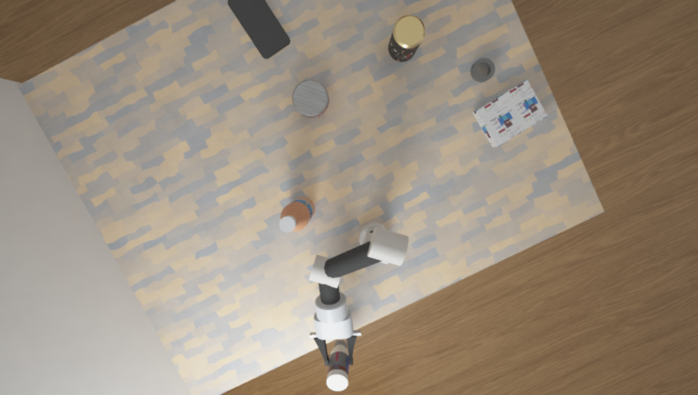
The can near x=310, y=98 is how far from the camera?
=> 89.0 centimeters
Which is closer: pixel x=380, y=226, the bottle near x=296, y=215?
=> the bottle near x=296, y=215
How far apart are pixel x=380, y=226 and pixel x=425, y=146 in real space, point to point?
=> 22.2 centimeters
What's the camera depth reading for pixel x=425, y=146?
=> 93.2 centimeters
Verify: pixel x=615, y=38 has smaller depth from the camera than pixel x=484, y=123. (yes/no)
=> no
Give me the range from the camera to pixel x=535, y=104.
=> 89.1 centimeters
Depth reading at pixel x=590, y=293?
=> 161.9 centimeters
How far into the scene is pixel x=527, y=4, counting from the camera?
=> 151.2 centimeters
